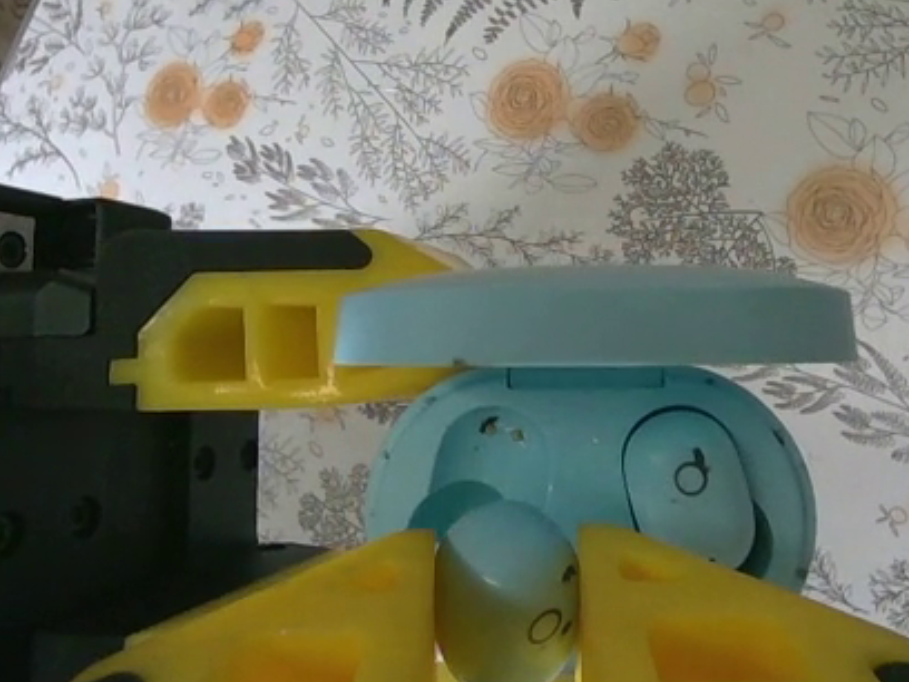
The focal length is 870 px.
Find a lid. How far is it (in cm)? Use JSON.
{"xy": [569, 315], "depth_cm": 8.4}
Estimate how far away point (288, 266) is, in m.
0.123
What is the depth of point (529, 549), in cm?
8.7
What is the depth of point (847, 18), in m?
0.359
